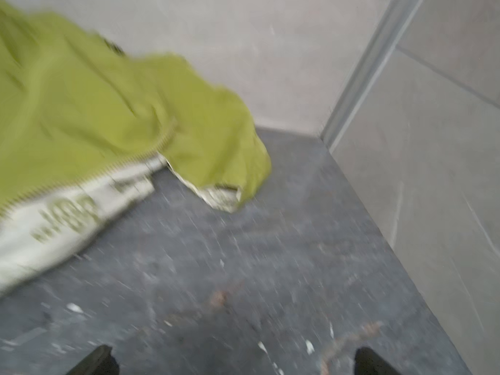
In its own camera frame, must the tool tip rise or drop to point straight at the olive-green cloth at (32,112)?
=> I'd say up.
Whether the olive-green cloth at (32,112) is to the gripper's right.
=> no
Tell me how far into the scene the olive-green cloth at (32,112) sits, measured from the camera.
=> 229 millimetres or so.
